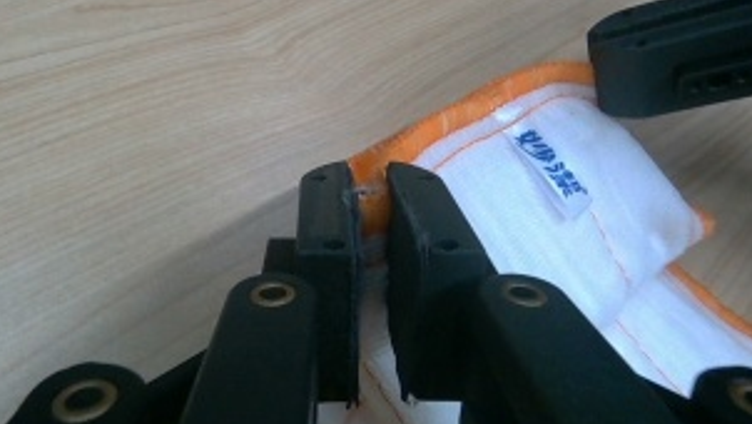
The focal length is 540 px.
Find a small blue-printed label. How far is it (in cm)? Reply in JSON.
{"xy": [571, 195], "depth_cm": 12.8}
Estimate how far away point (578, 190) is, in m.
0.129
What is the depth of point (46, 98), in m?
0.166
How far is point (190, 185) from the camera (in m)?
0.162
